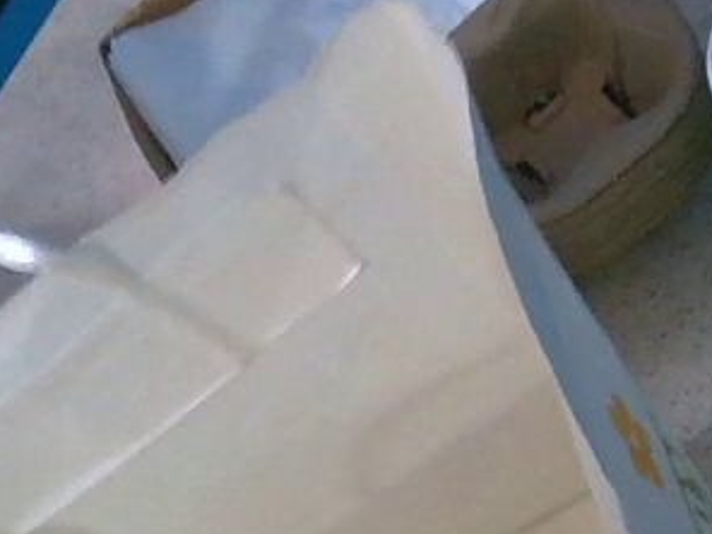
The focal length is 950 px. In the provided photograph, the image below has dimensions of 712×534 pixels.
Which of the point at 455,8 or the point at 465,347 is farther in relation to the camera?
the point at 455,8

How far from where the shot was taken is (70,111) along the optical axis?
66.5 cm

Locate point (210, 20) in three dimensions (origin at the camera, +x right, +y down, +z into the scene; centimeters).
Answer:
(-8.3, -14.0, 56.8)

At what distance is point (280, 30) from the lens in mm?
537

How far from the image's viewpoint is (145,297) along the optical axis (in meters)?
0.185

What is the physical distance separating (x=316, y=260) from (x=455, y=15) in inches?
12.32

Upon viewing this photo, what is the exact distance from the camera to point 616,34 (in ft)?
1.215

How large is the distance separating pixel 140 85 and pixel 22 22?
259 mm

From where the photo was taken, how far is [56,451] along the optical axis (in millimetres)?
209

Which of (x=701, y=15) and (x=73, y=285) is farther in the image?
(x=701, y=15)

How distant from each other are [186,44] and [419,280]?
396 mm

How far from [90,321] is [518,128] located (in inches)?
10.63

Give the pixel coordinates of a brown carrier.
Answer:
(592,109)

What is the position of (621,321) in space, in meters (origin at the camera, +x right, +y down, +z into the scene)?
(0.115, 0.023, 0.401)

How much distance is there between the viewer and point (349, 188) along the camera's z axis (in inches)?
7.12

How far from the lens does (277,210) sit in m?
0.180

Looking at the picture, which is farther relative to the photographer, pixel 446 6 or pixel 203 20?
pixel 203 20

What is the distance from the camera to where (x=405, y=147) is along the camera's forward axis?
17.8 centimetres
